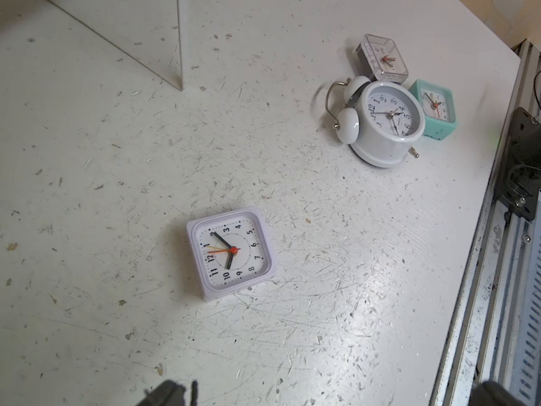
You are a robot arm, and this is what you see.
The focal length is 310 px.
What is the distance between the camera and the mint clock at (436, 109) (millimeters)? Digits only.
371
Where along the depth axis is the round bell clock at (389, 123), counting from the camera (millimeters)? Digits only.
331
What's the camera's distance to the table at (59, 178) (millimeters)? Digits only.
275
From where this photo was taken, how far away is the grey clock at (381, 57) (millimeters)? Digits only.
372
Along the viewing direction, how far away is point (290, 81) (millimeters)? Digits only.
365
What's the 3D distance the mint clock at (436, 109) to the lilac square clock at (230, 253) (millimeters)? Digits only.
313
What distance is the lilac square clock at (230, 253) from the camera at (millimeters)? Digits only.
254
